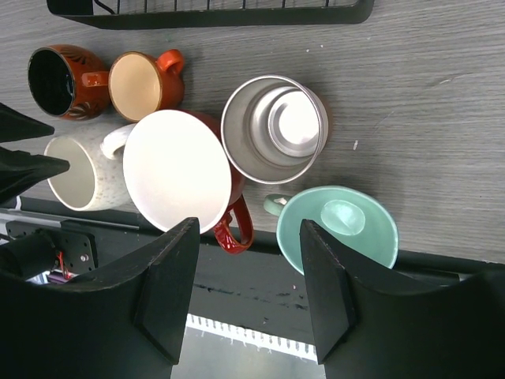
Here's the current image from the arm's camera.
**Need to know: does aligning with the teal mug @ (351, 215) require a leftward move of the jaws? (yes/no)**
no

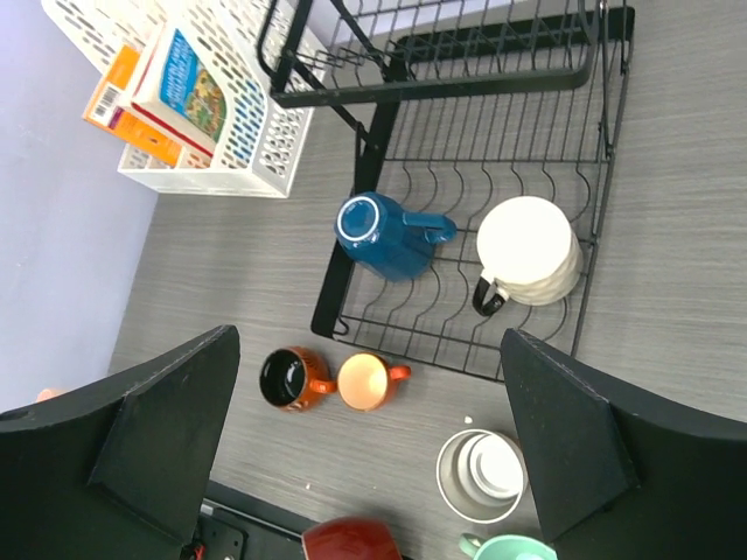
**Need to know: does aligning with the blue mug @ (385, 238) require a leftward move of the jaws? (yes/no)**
no

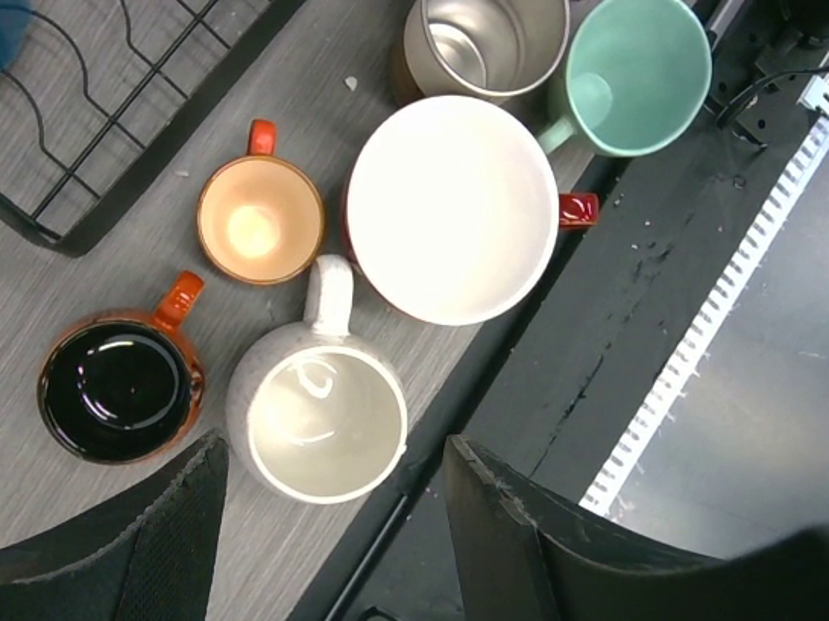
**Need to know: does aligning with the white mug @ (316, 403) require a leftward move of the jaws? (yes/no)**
yes

